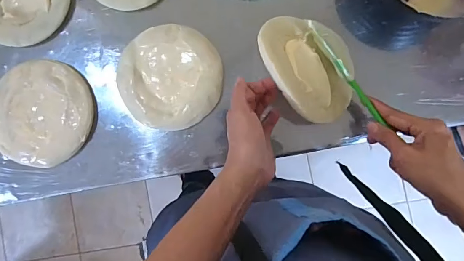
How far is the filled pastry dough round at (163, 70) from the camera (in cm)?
48.2
